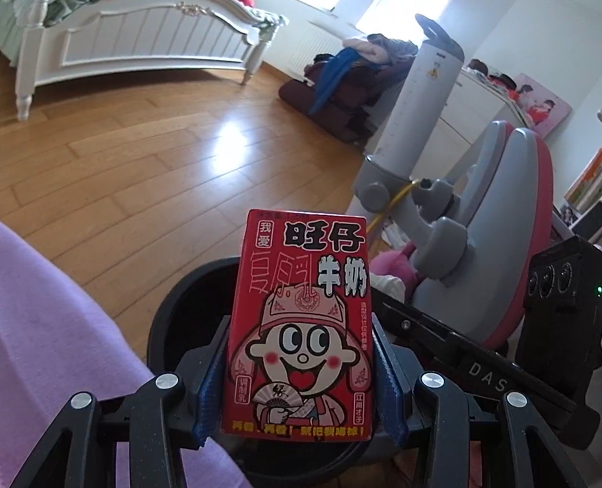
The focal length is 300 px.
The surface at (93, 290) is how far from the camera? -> About 618 millimeters from the camera.
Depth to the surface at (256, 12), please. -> Close to 1637 millimeters.
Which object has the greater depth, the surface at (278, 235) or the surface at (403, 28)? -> I'd go with the surface at (403, 28).
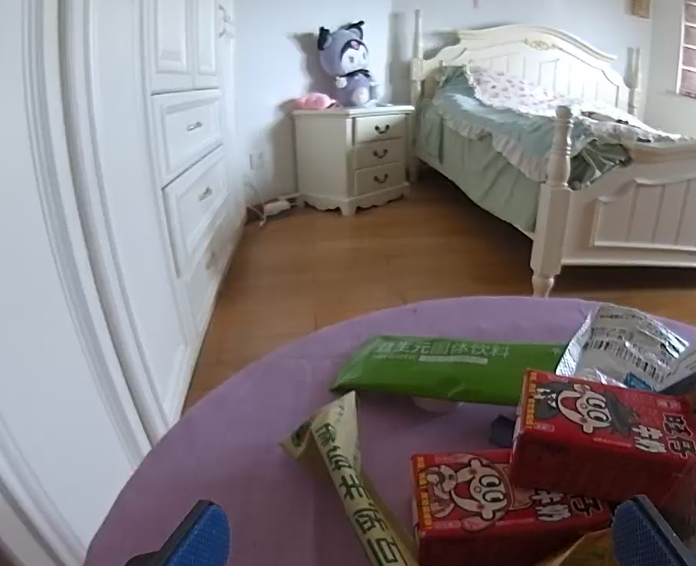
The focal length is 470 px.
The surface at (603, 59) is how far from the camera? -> About 3092 millimeters from the camera.
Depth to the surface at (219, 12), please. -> Close to 1639 millimeters.
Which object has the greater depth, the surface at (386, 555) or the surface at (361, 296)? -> I'd go with the surface at (361, 296).
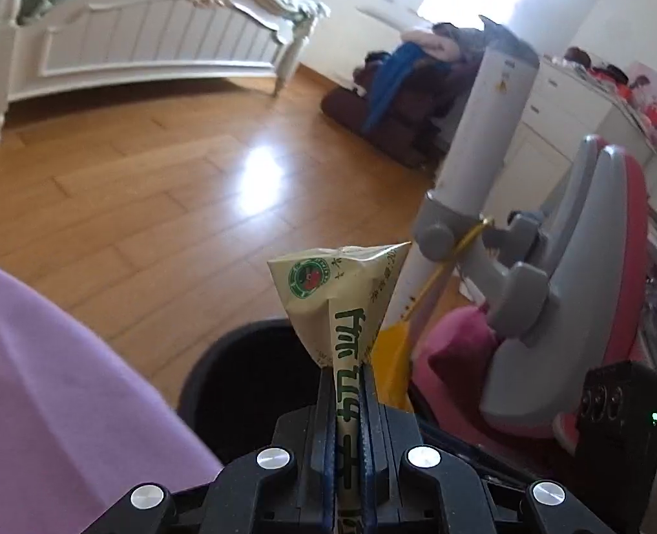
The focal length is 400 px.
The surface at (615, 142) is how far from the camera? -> About 1527 millimeters from the camera.
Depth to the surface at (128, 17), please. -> Close to 1171 millimeters.
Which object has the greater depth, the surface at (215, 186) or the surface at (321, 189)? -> I'd go with the surface at (321, 189).
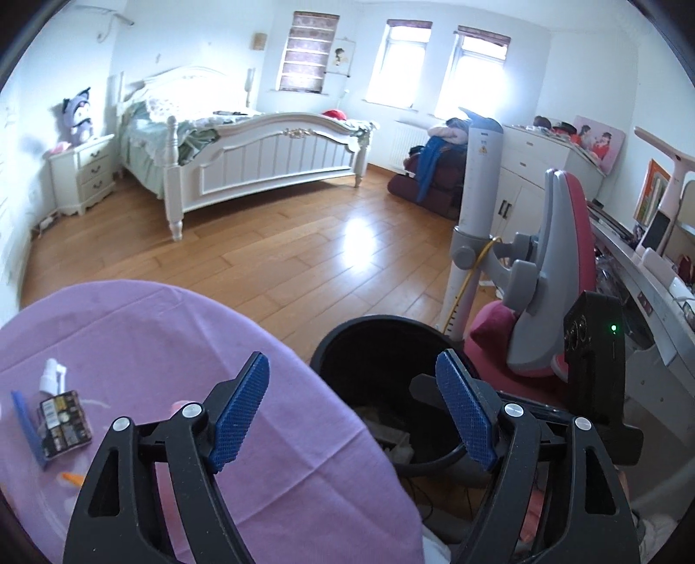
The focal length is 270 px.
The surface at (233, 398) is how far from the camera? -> About 82 millimeters from the camera.
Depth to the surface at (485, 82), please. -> Close to 2058 millimeters.
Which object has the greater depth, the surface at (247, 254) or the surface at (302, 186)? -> I'd go with the surface at (302, 186).
